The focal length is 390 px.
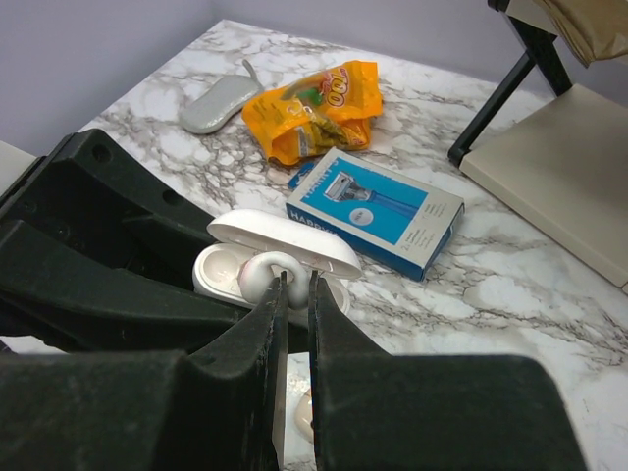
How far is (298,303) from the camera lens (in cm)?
14.9

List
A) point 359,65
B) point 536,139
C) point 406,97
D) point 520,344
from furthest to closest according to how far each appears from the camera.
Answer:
point 406,97 > point 359,65 > point 536,139 > point 520,344

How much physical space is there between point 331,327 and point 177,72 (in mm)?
781

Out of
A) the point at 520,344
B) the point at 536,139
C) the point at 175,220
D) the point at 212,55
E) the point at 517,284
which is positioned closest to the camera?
the point at 175,220

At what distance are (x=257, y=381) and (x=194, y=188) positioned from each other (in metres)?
0.519

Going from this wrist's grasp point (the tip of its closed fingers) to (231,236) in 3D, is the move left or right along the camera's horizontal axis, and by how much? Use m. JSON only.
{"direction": "left", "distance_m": 0.029}

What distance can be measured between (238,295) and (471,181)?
448mm

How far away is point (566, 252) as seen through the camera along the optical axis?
44.4 centimetres

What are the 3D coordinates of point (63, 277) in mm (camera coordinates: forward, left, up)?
(130, 86, -13)

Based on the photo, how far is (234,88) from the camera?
65.6 centimetres

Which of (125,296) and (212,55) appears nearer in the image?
(125,296)

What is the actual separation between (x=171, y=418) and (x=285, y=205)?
488 millimetres

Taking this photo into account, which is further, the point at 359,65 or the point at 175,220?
the point at 359,65

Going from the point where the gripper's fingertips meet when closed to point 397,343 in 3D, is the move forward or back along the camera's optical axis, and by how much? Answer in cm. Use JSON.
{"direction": "forward", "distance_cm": 25.4}

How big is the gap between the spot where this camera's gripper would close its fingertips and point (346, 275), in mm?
23

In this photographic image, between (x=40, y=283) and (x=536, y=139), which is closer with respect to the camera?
(x=40, y=283)

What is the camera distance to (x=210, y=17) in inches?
33.93

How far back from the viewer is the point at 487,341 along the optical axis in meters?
0.396

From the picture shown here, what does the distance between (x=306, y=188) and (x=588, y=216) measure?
0.333 meters

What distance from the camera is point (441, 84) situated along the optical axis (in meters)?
0.643

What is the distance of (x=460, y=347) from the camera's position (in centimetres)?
39.5

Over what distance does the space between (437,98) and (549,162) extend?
0.700 feet

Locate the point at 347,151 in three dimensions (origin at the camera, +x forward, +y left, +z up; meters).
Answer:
(0.568, -0.046, 0.127)

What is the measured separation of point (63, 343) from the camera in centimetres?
15.7

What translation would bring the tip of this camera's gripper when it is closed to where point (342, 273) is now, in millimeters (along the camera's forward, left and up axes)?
(12, -17, 5)

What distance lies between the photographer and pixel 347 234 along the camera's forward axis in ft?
1.488

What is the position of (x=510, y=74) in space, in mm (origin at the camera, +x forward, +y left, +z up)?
(481, -245, 206)
